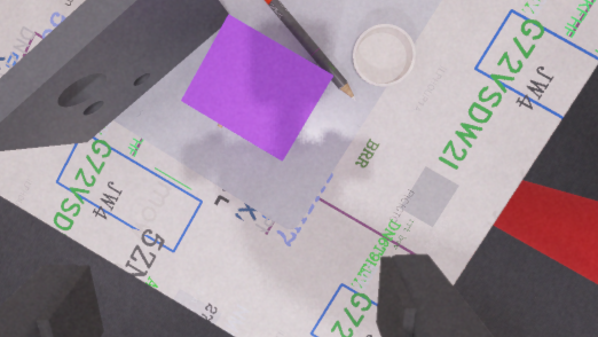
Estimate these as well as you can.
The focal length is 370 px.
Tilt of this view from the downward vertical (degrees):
7
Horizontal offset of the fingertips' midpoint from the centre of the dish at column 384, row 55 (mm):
127
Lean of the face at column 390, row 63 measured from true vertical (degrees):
90
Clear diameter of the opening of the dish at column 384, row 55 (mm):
49
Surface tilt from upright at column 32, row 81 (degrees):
89
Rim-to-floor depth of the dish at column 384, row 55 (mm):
14
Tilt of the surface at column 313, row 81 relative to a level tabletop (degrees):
0
